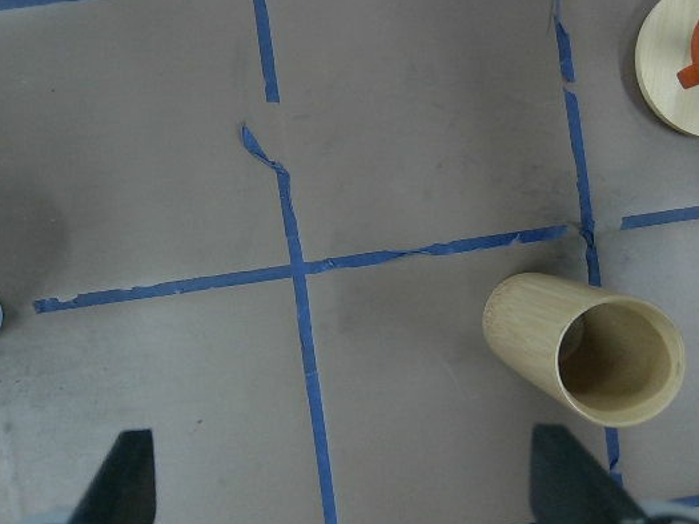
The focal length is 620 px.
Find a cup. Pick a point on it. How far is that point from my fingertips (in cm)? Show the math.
Where the fingertips would meet: at (339, 446), depth ≈ 16.0 cm
Cup: at (599, 349), depth ≈ 46.0 cm
Forward = object depth − fingertip depth = 46.0 − 16.0 = 30.0 cm
Right of the fingertips ≈ 21.5 cm
Down from the fingertips ≈ 4.0 cm
Straight-line distance = √(forward² + right² + down²) = √(30.0² + 21.5² + 4.0²) = 37.1 cm
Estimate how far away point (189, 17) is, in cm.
48.5
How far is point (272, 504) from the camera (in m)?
0.496
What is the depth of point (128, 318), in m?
0.489
